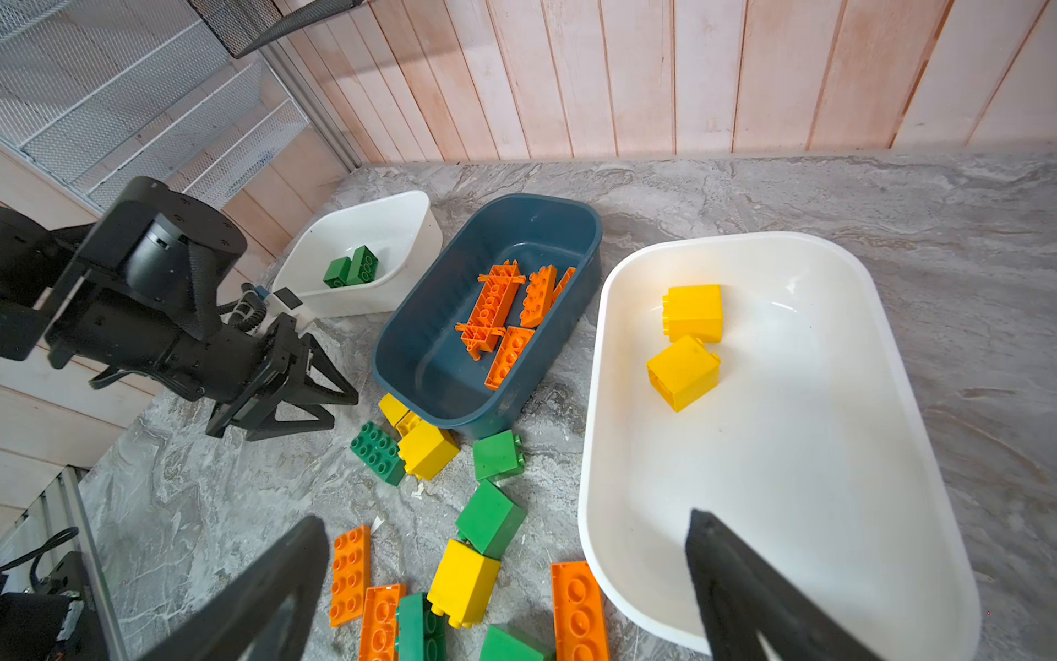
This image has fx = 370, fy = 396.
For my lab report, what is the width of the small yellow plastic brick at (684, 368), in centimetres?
roughly 4.6 cm
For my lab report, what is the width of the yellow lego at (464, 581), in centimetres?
roughly 4.2 cm
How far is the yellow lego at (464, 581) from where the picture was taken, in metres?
roughly 0.256 m
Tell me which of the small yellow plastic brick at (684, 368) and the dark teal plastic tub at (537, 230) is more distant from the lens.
the dark teal plastic tub
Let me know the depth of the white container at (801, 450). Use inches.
roughly 9.7 in
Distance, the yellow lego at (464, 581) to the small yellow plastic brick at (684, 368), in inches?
roughly 8.3 in
